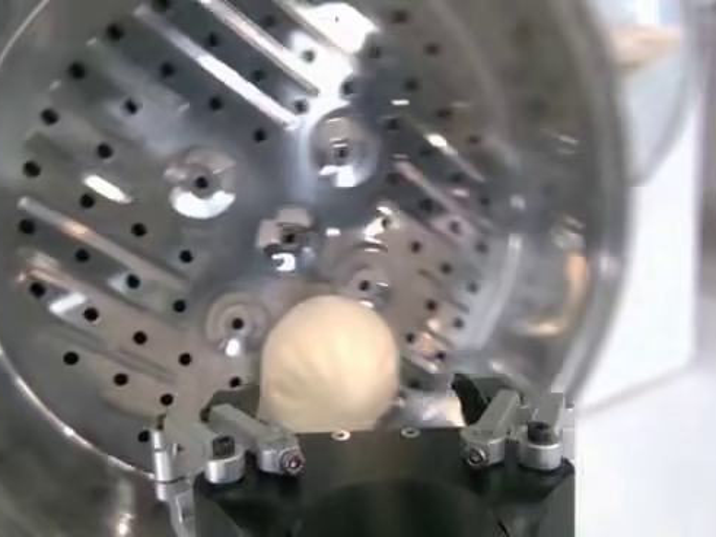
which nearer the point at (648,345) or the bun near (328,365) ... the bun near (328,365)
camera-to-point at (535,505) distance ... 13.1 centimeters
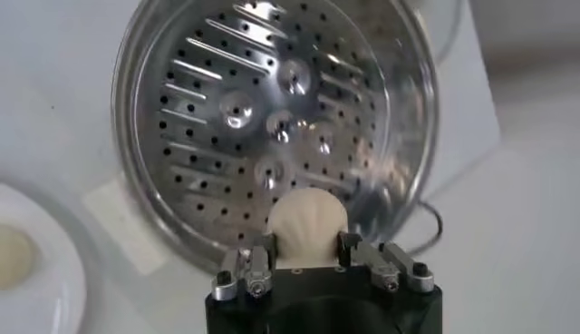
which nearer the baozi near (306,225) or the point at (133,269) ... the baozi near (306,225)
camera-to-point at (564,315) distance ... 38.1 centimeters
